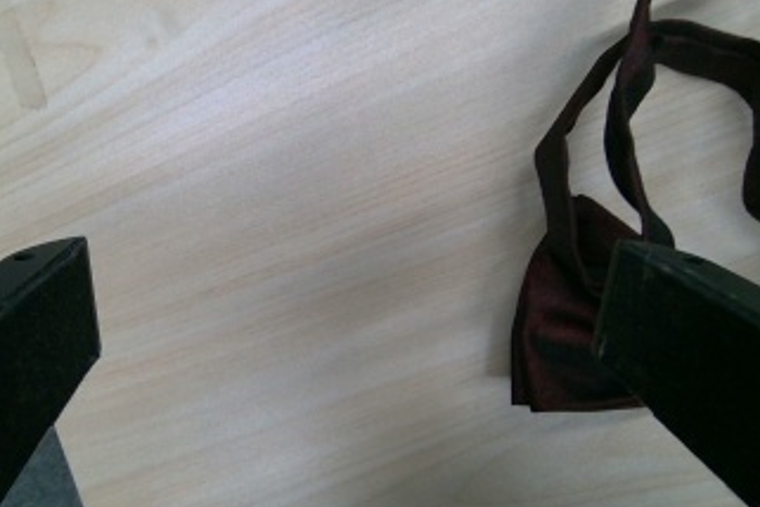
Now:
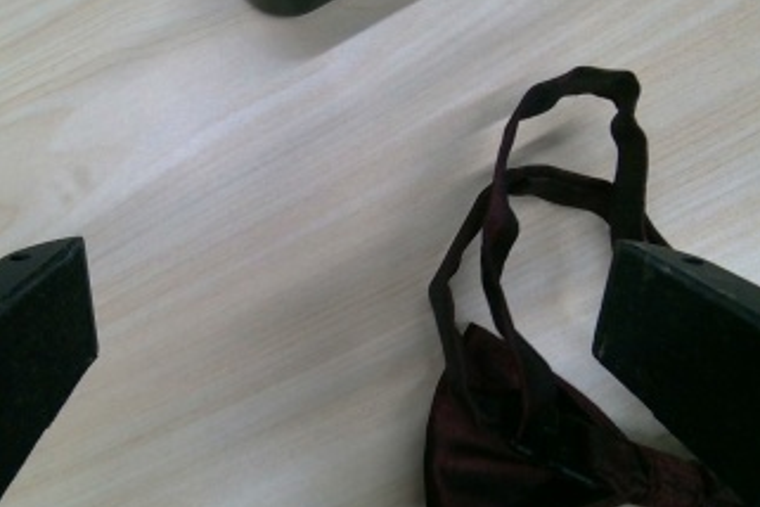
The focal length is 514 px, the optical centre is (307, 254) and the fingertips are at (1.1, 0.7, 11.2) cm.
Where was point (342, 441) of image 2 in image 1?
[422, 310]
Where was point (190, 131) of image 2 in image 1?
out of view
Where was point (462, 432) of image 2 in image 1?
[559, 300]
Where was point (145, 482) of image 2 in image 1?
[213, 335]
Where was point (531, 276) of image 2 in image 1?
[647, 151]
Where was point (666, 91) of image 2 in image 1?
out of view
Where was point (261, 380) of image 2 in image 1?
[342, 241]
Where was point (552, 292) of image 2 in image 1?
[667, 171]
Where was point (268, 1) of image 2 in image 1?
out of view
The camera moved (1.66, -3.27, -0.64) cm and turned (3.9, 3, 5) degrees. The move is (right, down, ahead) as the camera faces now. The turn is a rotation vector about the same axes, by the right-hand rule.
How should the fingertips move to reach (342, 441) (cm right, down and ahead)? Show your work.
In image 1: (422, 310)
Lens distortion: small
With the camera's turn undone = (422, 310) rotated by (-3.9, -3, -5) degrees = (401, 336)
Disparity in y = 336 - 441 = -105 px
Pixels from centre = 336 - 254 = 82 px
Depth = (focal length * move down - pixels from centre * move ahead) / disparity = (514 * (-3.27) - 82 * (-0.64)) / (-105) = (-1680.78 - (-52.48)) / (-105) = -1628.3 / (-105) = 15.5 cm
Right of the camera = (x - centre x) * depth / focal length = (342 - 307) * 15.5 / 514 = 1.1 cm
Down from the camera = (y - centre y) * depth / focal length = (441 - 254) * 15.5 / 514 = 5.6 cm
From the fingertips = (right, down, depth) - fingertips = (1.1, 5.6, 15.5) - (1.1, 0.7, 11.2) = (0.0, 4.9, 4.3) cm
Between the fingers? no
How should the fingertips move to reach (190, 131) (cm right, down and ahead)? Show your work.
In image 1: out of view, so can't triangulate
Depth by eye ≈ 16.4 cm
Right of the camera = (x - centre x) * depth / focal length = (190 - 307) * 16.4 / 514 = -3.7 cm
Down from the camera = (y - centre y) * depth / focal length = (131 - 254) * 16.4 / 514 = -3.9 cm
From the fingertips = (right, down, depth) - fingertips = (-3.7, -3.9, 16.4) - (1.1, 0.7, 11.2) = (-4.8, -4.6, 5.2) cm
Between the fingers? no
